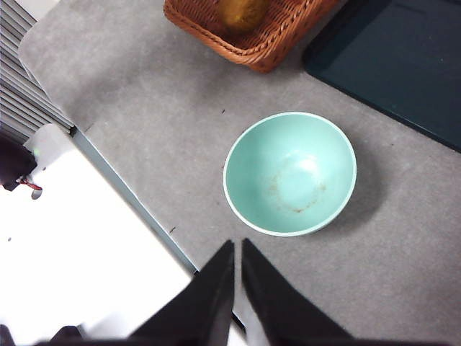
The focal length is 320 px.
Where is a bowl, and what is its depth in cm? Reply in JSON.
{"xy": [289, 174], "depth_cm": 34.5}
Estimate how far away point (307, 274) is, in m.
0.304
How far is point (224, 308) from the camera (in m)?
0.091
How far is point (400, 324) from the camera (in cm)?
26.6
